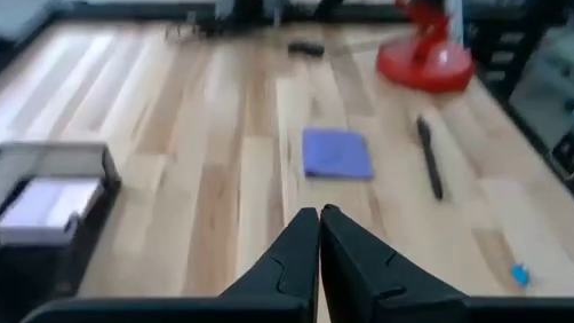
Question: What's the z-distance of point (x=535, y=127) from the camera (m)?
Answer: About 0.486 metres.

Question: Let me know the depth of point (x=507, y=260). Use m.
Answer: About 0.336 metres.

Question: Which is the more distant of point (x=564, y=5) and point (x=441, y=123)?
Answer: Point (x=564, y=5).

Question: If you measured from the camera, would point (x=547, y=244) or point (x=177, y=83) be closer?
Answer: Point (x=547, y=244).

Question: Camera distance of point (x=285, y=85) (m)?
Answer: About 0.547 metres.

